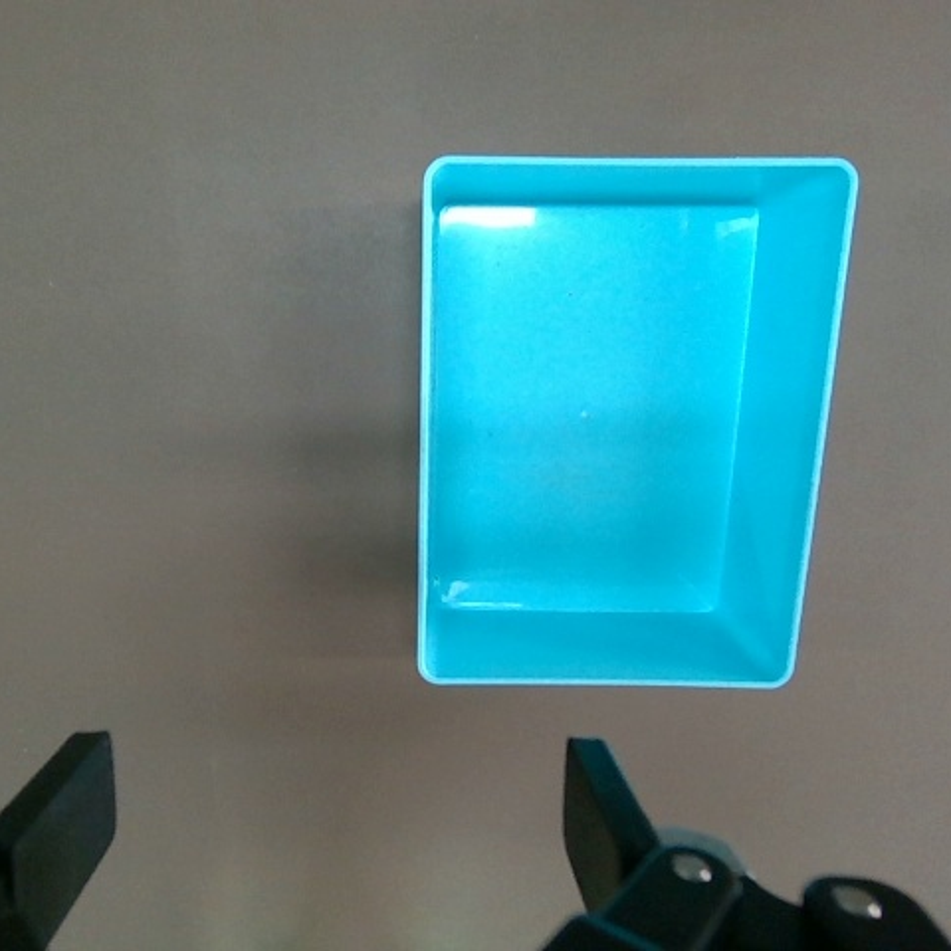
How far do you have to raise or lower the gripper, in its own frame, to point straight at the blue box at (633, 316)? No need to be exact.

up 13 cm

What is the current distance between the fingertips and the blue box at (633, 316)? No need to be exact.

44 cm

